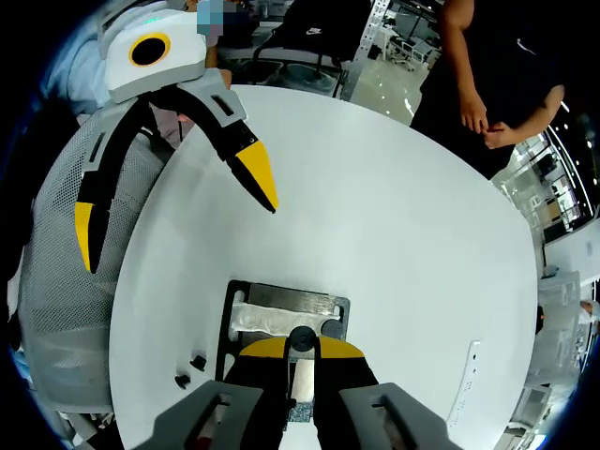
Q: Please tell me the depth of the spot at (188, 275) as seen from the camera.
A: 20.2cm
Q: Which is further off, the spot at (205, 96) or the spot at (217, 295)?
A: The spot at (217, 295)
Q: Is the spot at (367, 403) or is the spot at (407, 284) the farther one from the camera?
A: The spot at (407, 284)
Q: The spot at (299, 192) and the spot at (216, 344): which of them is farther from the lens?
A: The spot at (299, 192)
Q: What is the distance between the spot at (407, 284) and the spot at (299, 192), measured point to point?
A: 19.2cm
